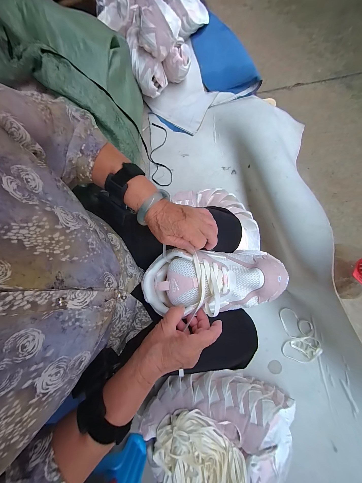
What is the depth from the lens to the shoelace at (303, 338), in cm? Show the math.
Opposite edges: (292, 310), (292, 359)
Physical span across the line of sight: about 18.8 cm
Span in pixels = 359 - 310 = 49 px
Focal length: about 180 px
Depth = focal length * physical span / span in pixels = 180 * 18.8 / 49 = 69.1 cm
